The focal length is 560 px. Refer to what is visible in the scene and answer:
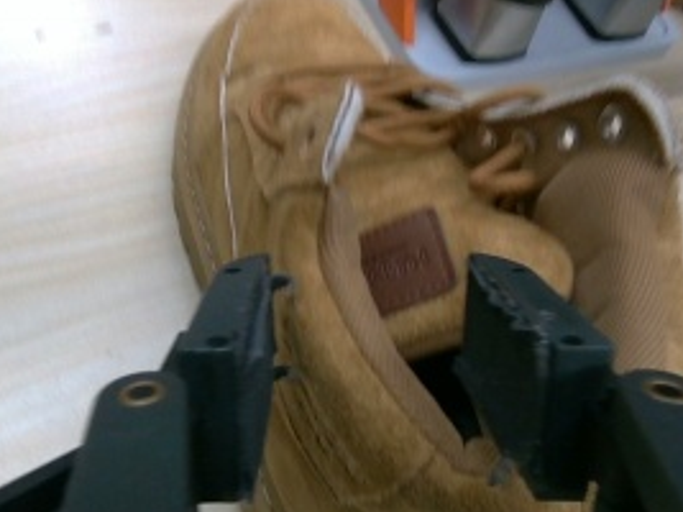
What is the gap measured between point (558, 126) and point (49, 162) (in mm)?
221

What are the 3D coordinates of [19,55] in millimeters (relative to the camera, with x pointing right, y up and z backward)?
(-167, 104, -280)

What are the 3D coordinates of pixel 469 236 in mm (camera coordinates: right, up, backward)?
(36, 5, -156)

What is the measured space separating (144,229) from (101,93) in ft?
0.277

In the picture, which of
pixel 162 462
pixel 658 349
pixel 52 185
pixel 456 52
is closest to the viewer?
pixel 162 462

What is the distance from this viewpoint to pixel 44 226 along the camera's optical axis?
0.788ft

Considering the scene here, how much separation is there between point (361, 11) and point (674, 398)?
1.139 feet

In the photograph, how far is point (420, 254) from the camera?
0.504 feet

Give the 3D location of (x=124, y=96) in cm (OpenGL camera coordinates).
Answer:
(-11.3, 8.3, -28.4)

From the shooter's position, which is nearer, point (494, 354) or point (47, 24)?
point (494, 354)

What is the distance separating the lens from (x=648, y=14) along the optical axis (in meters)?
0.387

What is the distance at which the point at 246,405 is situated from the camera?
75 millimetres

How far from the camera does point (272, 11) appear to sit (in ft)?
0.700

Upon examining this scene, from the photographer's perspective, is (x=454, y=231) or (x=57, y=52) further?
(x=57, y=52)

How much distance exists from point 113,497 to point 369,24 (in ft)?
1.166

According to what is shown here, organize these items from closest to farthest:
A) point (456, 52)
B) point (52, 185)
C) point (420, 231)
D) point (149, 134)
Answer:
point (420, 231)
point (52, 185)
point (149, 134)
point (456, 52)

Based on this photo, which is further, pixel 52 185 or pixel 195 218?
pixel 52 185

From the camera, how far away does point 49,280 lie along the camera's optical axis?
22.9 cm

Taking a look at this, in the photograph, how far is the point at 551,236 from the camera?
156 millimetres

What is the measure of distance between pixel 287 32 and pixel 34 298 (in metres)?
0.148

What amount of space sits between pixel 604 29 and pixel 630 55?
1.28 inches

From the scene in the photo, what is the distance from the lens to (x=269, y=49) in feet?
0.670

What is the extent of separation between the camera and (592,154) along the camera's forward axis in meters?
0.150
